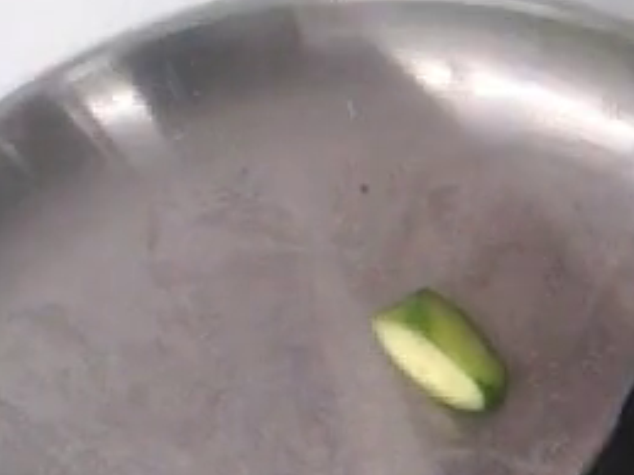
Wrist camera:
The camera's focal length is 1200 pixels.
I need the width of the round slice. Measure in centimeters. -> ~1.5cm.
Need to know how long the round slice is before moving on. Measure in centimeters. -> ~2.7cm.
